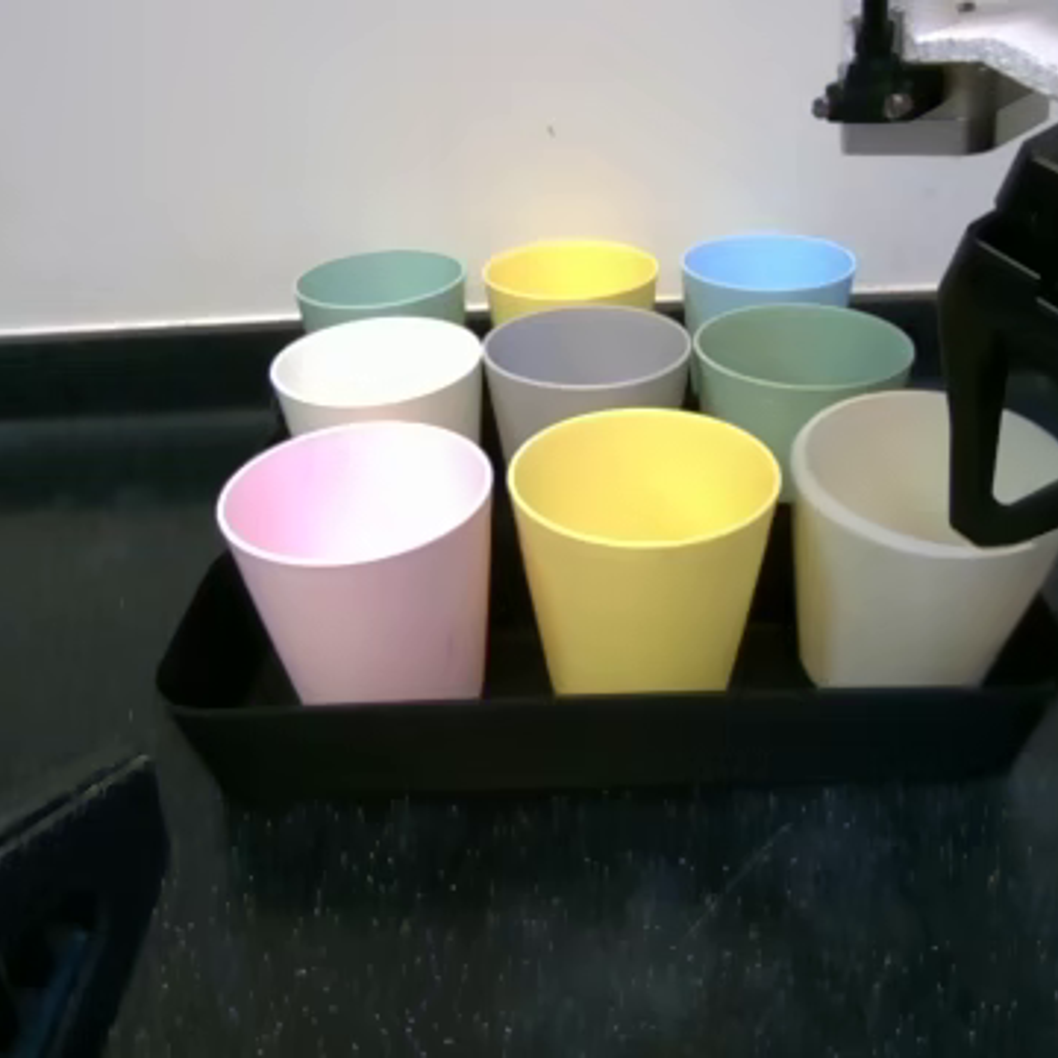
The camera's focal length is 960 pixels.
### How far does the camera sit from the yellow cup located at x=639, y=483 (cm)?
~30.1 centimeters.

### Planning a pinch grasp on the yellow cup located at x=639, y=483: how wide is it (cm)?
~6.4 centimeters.

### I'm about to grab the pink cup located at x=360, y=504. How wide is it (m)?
~0.066 meters.

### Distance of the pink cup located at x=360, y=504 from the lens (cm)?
~30.6 centimeters.

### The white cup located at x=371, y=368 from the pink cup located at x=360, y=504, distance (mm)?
~85 millimeters.

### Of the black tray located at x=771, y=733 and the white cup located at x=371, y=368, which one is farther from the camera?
The white cup.

